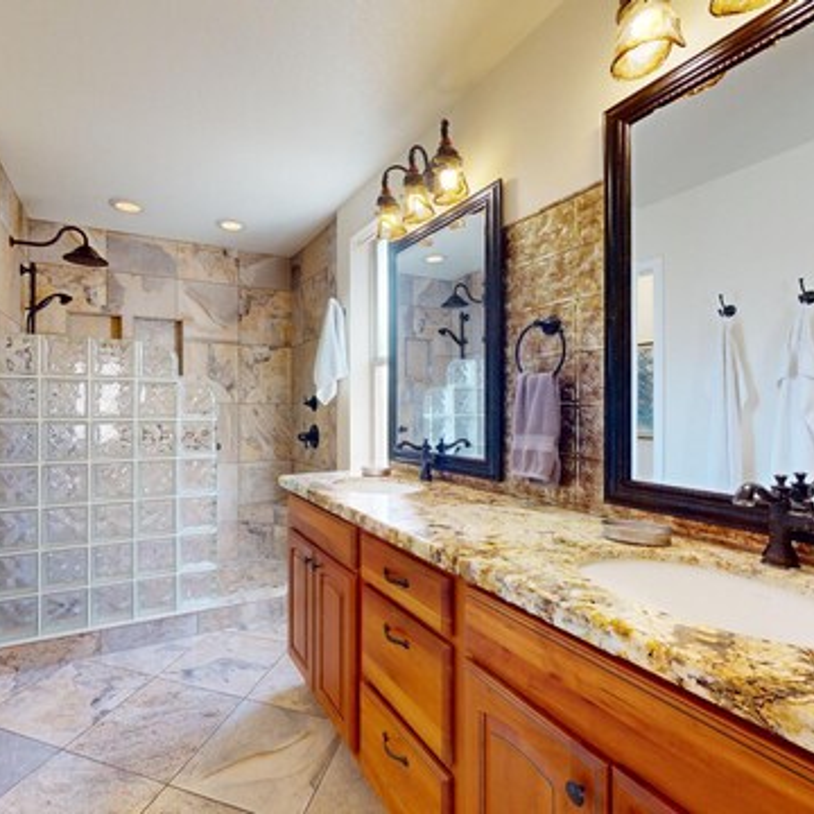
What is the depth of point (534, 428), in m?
1.515
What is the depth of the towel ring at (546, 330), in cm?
152.2
